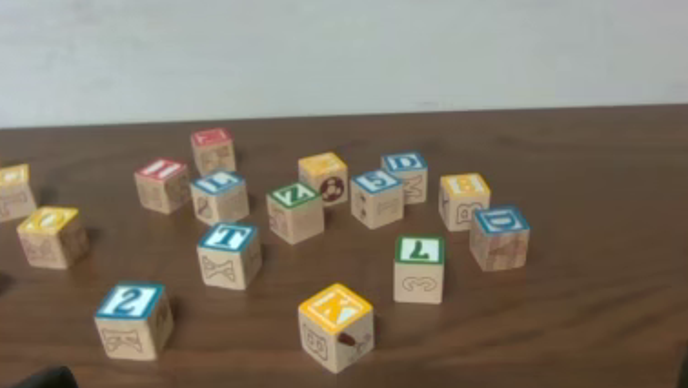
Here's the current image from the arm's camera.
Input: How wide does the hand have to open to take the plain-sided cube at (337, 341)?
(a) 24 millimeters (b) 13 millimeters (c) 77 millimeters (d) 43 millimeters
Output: d
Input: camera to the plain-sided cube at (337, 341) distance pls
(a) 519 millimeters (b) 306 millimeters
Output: b
